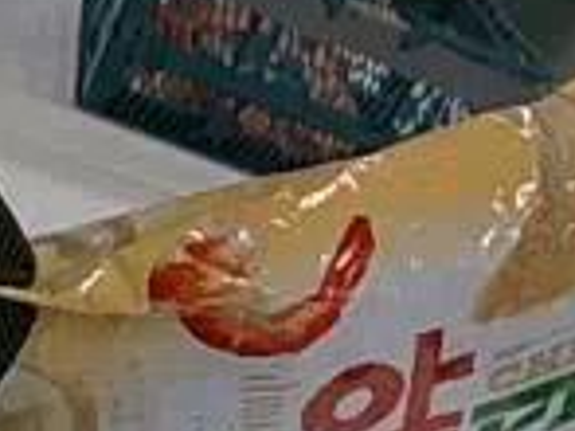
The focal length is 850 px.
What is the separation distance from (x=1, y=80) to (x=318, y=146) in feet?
0.74

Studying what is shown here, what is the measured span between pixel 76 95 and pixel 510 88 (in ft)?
0.98

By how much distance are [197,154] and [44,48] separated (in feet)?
0.46

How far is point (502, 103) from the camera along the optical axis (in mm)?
593

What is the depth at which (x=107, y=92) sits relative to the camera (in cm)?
56.1

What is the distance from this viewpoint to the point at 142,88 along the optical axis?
58.0 centimetres

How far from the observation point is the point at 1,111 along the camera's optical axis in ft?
1.68

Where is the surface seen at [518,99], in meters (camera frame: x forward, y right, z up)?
(0.595, 0.160, 0.079)

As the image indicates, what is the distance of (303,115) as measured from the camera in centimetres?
59.0

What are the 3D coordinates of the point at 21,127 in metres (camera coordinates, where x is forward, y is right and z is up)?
(0.517, -0.159, 0.052)

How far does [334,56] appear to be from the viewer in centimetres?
57.8

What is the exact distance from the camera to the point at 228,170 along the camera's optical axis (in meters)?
0.56

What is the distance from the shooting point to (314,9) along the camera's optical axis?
0.54 meters
